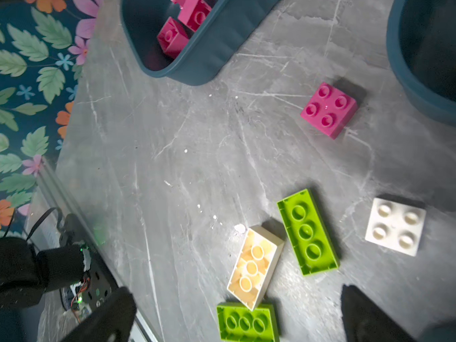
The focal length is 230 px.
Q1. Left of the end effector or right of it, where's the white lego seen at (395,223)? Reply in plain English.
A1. To reach the white lego seen at (395,223), the hand has to go right.

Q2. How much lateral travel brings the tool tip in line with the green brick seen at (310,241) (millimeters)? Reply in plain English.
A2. Seen from the wrist camera, the green brick seen at (310,241) is offset from the fingertips by 69 mm right.

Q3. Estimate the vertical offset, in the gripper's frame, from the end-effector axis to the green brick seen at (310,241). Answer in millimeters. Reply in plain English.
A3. The up/down offset of the green brick seen at (310,241) from the tool axis, in the tool frame, is 54 mm down.

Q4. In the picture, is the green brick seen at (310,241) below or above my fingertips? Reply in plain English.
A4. In the picture, the green brick seen at (310,241) is above the fingertips.

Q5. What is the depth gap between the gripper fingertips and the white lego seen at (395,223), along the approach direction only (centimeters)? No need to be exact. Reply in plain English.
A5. The along-axis distance from the fingertips to the white lego seen at (395,223) works out to 7 cm.

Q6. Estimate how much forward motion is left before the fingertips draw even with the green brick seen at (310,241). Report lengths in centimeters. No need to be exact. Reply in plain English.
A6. The fingertips would come level with the green brick seen at (310,241) after a forward move of 9 cm.

